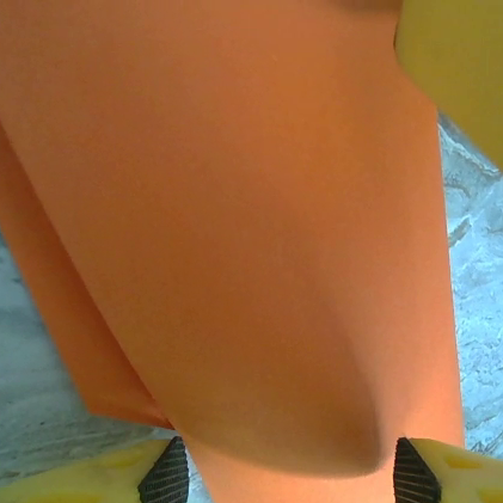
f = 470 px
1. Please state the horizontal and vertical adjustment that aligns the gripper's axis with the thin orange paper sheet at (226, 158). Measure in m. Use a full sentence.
Lining up the fingers on the thin orange paper sheet at (226, 158) means moving them 0.012 m left and 0.057 m up.
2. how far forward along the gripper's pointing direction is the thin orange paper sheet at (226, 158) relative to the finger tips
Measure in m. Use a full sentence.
The gripper's remaining advance to be level with the thin orange paper sheet at (226, 158) is 0.015 m.
